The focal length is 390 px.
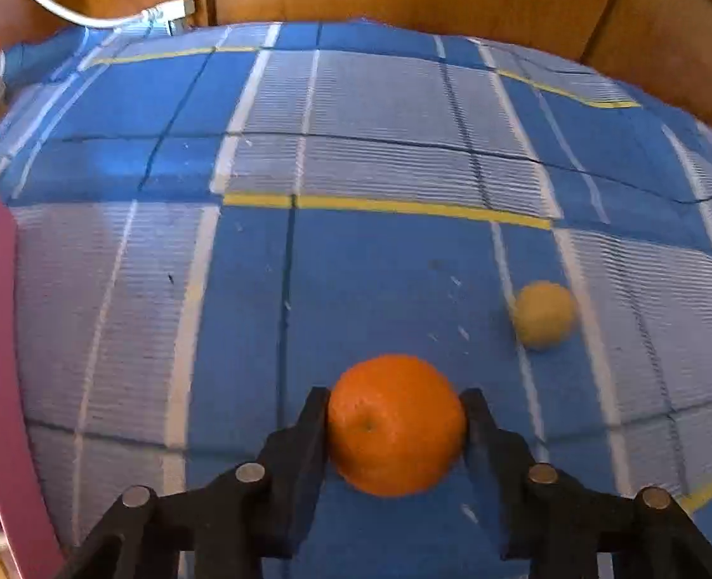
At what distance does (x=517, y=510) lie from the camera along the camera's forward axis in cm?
6.5

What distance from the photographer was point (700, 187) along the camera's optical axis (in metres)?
0.21

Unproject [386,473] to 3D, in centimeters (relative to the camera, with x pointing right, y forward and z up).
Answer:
(0.7, 9.3, -4.7)

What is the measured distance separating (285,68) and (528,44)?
258 millimetres

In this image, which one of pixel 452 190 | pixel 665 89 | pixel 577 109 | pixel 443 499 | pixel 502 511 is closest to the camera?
pixel 502 511

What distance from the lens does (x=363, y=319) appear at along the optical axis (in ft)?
0.48

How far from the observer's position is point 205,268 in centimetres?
15.0

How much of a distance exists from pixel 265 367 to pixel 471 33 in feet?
1.17

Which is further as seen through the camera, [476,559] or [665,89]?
[665,89]

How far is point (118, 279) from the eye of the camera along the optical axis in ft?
0.47

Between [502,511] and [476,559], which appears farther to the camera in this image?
[476,559]

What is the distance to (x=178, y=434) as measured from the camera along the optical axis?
4.58 inches

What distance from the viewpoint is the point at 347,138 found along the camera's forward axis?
7.76 inches

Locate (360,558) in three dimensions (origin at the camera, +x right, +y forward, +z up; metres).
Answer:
(-0.001, 0.102, -0.085)

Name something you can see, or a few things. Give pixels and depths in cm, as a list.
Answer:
- small yellow round fruit [544, 314]: 13.7 cm

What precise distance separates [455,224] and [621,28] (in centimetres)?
35.5

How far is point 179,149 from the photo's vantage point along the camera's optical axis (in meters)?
0.18

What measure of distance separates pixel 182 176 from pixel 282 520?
0.16 m
